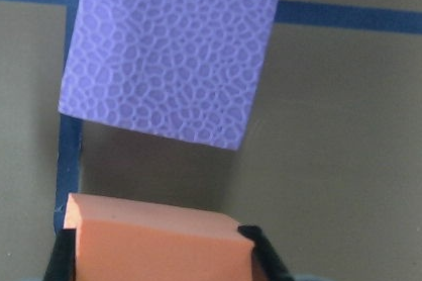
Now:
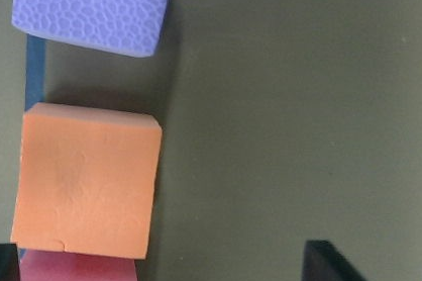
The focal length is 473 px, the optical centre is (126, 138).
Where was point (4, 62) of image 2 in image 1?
[34, 132]
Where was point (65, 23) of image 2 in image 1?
[127, 111]
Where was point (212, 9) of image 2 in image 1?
[283, 72]
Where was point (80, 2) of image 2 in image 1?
[147, 84]
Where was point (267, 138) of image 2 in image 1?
[342, 222]
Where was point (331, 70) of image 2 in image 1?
[420, 143]
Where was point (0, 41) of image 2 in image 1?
[29, 108]
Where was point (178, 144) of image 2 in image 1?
hidden
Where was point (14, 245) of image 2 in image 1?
on the gripper
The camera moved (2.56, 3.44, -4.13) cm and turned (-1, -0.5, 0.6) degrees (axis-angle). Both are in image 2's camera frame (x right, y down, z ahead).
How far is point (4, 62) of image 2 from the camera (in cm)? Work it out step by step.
Same point in image 1: (34, 132)
Lens distortion: small
With the camera's turn undone = (34, 132) rotated by (1, 0.5, -0.6) degrees = (38, 125)
Shift in y = 125 - 62 = 63 px
Pixels from centre = 125 - 138 = -13 px
Depth = (focal length * move down - pixels from centre * move ahead) / shift = (473 * 3.44 - (-13) * (-4.13)) / 63 = (1627.12 - 53.69) / 63 = 1573.43 / 63 = 25.0 cm
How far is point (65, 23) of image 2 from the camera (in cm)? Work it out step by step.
Same point in image 1: (127, 111)
Lens distortion: small
With the camera's turn undone = (127, 111) rotated by (1, 0.5, -0.6) degrees = (131, 103)
Shift in y = 103 - 23 = 80 px
Pixels from centre = 103 - 138 = -35 px
Depth = (focal length * move down - pixels from centre * move ahead) / shift = (473 * 3.44 - (-35) * (-4.13)) / 80 = (1627.12 - 144.55) / 80 = 1482.57 / 80 = 18.5 cm
